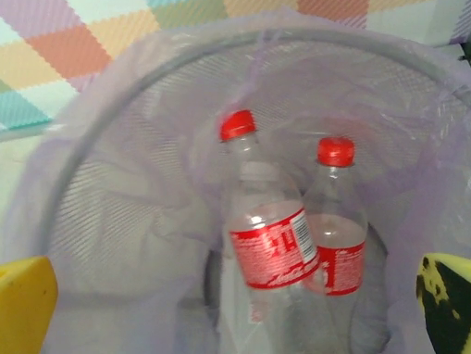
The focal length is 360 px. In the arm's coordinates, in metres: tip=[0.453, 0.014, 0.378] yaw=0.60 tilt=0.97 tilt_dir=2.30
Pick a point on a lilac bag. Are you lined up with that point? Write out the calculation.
Lilac bag: pixel (454, 146)
Spot straight below the gripper: (285, 314)
Gap right in the image ≈ 0.104 m
Gap up in the image ≈ 0.074 m
Image right, in the arm's axes = (cos(yaw), sin(yaw)) = (cos(0.60), sin(0.60)) = (0.825, 0.565)
Image up, in the arm's axes = (-sin(yaw), cos(yaw)) = (-0.565, 0.825)
Move = gap right × image right + gap up × image up = 0.104 × (0.825, 0.565) + 0.074 × (-0.565, 0.825) = (0.044, 0.120) m
Goal = tip + move = (0.453, 0.014) + (0.044, 0.120) = (0.497, 0.134) m
Length of the move = √(0.044² + 0.120²) = 0.128 m
Lined up (within 0.02 m)? 0.128 ≥ 0.02, so no
